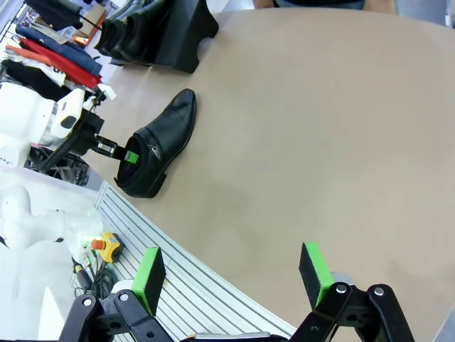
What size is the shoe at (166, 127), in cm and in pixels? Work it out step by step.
Real span ≈ 27.5 cm
Endpoints: (126, 193), (189, 90)
Span in the image = √((189 − 126)² + (193 − 90)²) = 121 px
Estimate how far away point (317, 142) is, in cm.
40.6
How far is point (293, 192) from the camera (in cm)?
40.9
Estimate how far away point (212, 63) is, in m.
0.605
